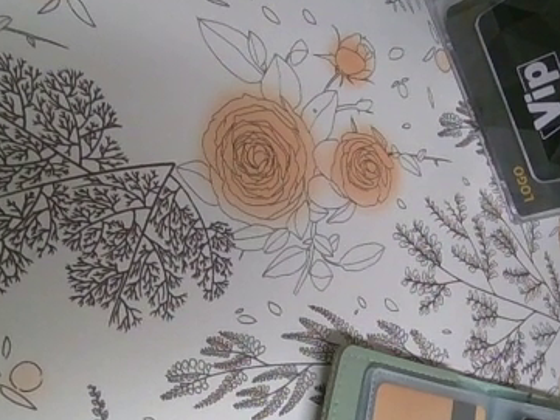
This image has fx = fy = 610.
> camera to the surface at (34,98) distance pls
[mm]
155 mm.
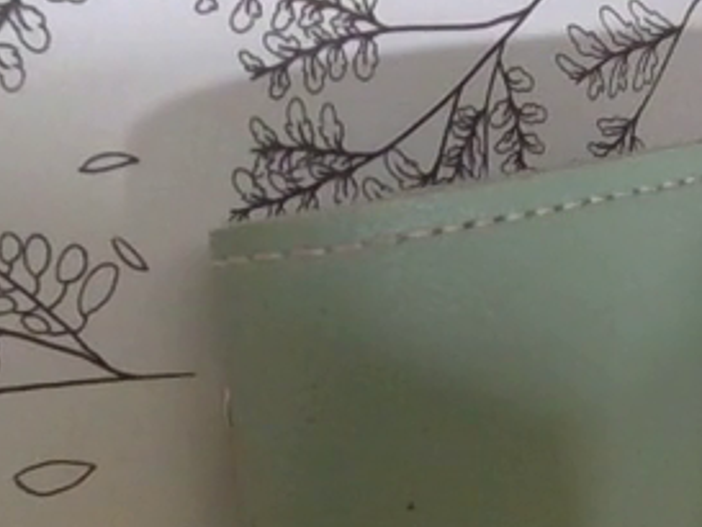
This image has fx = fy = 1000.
> camera to the surface at (374,384) distance pls
[mm]
80 mm.
